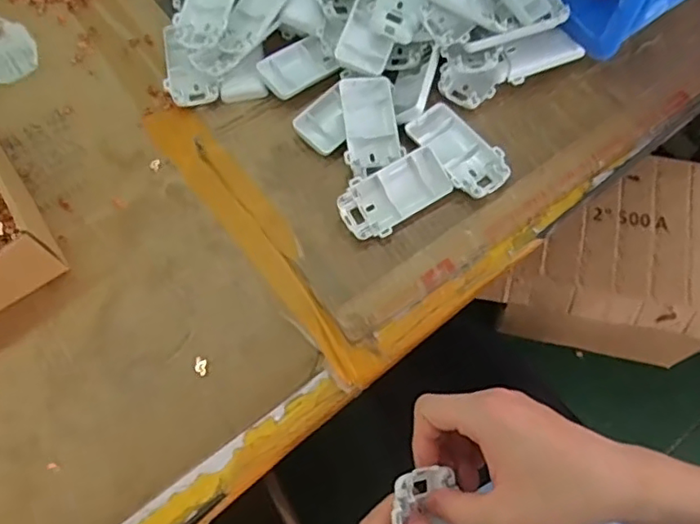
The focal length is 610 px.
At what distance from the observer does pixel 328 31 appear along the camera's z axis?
55.9cm

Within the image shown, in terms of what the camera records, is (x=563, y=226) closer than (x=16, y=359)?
No

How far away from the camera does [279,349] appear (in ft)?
1.55

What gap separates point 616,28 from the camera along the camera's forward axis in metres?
0.49

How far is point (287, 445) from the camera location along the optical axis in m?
0.46

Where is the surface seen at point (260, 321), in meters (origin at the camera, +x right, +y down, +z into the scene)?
(-0.070, 0.047, 0.483)

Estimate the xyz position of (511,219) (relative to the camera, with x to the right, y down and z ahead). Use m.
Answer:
(0.134, -0.036, 0.505)

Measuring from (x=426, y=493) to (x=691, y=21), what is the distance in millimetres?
485

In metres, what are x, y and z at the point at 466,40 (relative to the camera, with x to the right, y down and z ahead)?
(0.098, -0.186, 0.512)

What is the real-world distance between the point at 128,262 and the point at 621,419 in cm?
95.6

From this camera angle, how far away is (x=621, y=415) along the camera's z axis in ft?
3.68

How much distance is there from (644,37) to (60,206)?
0.54 m

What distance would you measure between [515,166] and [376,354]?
204 millimetres

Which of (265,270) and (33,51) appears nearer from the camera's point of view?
(265,270)

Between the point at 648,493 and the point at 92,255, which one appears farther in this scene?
the point at 92,255

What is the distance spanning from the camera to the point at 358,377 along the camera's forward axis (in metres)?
0.47

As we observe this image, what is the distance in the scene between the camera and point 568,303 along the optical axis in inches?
36.90

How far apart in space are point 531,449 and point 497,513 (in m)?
0.04

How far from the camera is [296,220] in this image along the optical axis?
0.51m

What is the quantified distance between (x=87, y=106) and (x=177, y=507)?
36.5 centimetres

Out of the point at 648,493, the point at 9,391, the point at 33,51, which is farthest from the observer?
the point at 33,51

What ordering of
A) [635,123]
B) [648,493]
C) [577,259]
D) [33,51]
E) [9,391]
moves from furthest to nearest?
[577,259] → [33,51] → [635,123] → [9,391] → [648,493]

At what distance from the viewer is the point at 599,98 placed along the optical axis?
1.797 ft
